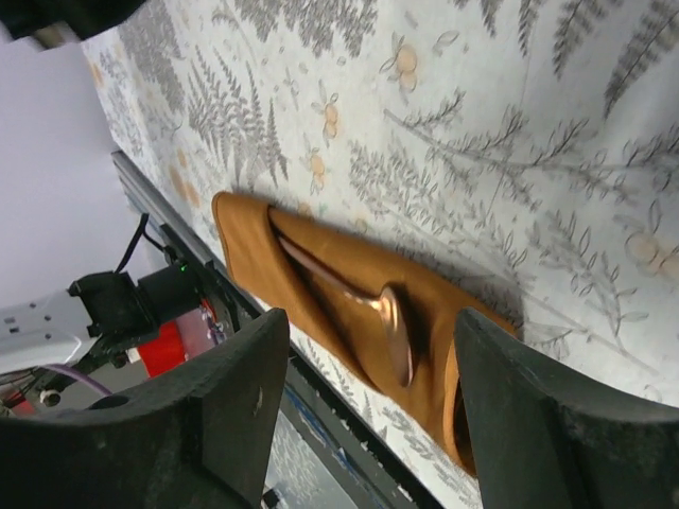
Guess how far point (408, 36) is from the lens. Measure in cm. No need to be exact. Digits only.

17

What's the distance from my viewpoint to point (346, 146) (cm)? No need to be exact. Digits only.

23

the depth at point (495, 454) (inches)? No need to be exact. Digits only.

4

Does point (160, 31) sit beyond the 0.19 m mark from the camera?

Yes.

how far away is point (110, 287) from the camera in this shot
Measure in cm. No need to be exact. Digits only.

53

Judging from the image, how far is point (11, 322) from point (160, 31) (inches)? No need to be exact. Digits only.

12

